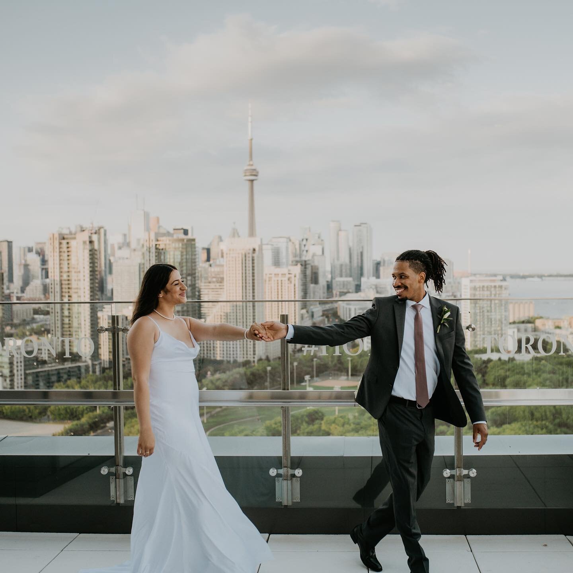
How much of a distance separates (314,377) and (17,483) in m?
2.00

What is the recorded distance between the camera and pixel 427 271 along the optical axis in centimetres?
290

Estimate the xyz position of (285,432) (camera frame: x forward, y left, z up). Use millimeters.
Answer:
(3572, 6, -897)

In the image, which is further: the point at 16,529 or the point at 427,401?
the point at 16,529

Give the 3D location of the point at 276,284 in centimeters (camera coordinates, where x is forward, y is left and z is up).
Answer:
(4634, 81, 14)

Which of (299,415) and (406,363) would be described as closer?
(406,363)

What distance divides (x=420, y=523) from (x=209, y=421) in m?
1.41

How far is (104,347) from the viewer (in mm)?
3631

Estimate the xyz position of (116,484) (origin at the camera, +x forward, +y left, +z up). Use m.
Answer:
(3.63, 1.06, -1.24)

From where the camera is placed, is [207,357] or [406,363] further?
[207,357]

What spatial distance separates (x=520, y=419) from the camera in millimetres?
3500

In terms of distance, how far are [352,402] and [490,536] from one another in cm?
113

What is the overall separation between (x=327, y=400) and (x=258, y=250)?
50.5m

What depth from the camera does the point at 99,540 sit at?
3.47 metres

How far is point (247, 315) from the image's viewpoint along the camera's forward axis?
12.0 feet

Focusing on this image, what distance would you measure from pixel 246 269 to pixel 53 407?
46.0 metres

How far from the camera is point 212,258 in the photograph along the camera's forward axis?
50438mm

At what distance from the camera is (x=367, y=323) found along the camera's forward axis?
115 inches

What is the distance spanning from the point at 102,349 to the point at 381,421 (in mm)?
1798

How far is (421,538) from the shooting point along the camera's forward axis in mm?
3439

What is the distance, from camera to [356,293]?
140 ft
